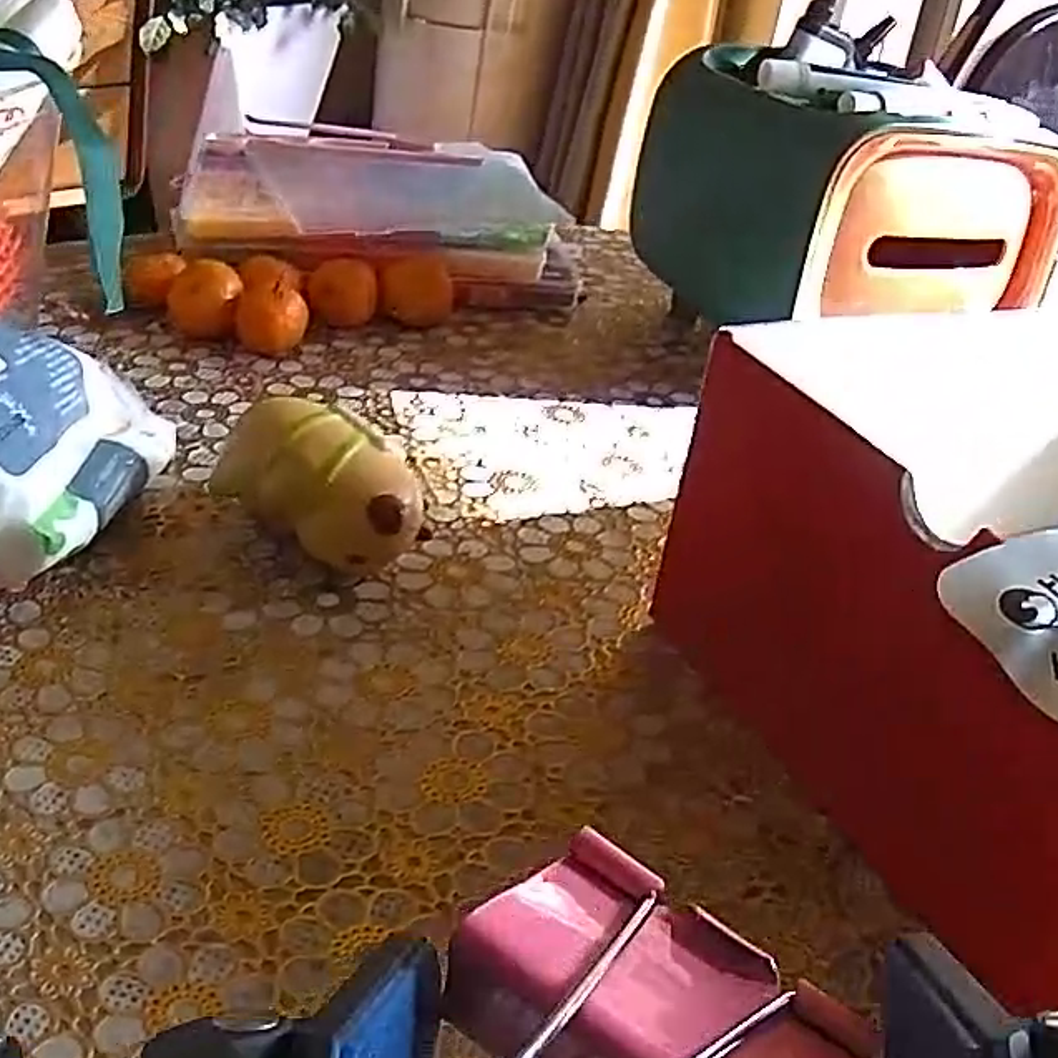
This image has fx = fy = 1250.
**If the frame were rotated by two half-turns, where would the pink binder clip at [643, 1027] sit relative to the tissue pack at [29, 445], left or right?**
right

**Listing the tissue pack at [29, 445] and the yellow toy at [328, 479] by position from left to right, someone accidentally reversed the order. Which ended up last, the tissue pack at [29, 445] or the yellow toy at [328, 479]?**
the tissue pack

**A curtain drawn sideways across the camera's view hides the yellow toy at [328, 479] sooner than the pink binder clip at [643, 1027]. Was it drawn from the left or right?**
left

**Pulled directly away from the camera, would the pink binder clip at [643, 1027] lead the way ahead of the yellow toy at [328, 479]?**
no

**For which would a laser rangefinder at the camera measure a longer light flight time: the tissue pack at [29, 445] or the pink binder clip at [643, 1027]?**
the tissue pack

